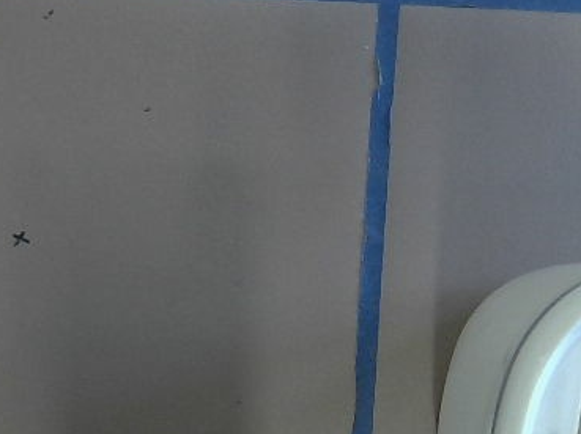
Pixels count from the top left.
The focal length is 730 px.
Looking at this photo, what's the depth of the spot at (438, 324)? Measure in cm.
33.8 centimetres
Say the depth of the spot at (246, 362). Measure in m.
0.341 metres
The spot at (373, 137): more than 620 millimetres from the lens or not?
no
